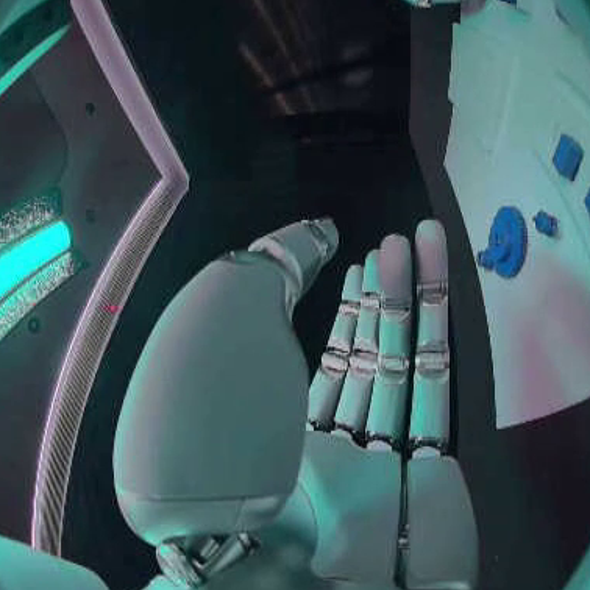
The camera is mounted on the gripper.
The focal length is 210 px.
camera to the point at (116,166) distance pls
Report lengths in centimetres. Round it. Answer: Roughly 108 centimeters.
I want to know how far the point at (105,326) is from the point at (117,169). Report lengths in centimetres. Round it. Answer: Somewhere around 91 centimeters.
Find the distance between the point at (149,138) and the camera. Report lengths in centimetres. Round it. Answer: Around 121 centimeters.
